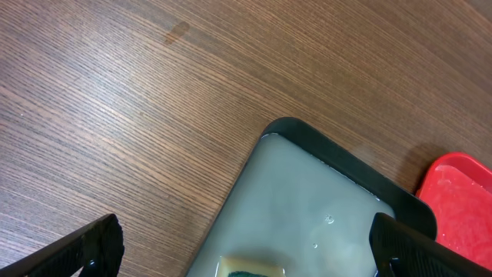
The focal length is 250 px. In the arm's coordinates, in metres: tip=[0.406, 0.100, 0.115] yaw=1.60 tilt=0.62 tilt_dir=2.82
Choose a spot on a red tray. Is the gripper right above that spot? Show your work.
Red tray: at (455, 191)
Where the gripper would land: (210, 194)
Gap right in the image ≈ 0.280 m
Gap up in the image ≈ -0.001 m
Image right, in the arm's axes = (cos(yaw), sin(yaw)) = (cos(1.60), sin(1.60)) = (-0.029, 1.000)
Image up, in the arm's axes = (-sin(yaw), cos(yaw)) = (-1.000, -0.029)
Move = gap right × image right + gap up × image up = 0.280 × (-0.029, 1.000) + (-0.001) × (-1.000, -0.029) = (-0.007, 0.280) m
New position = tip + move = (0.406, 0.100) + (-0.007, 0.280) = (0.399, 0.380) m
Distance to move = √((-0.007)² + 0.280²) = 0.280 m
Lined up (within 0.02 m)? 0.280 ≥ 0.02, so no
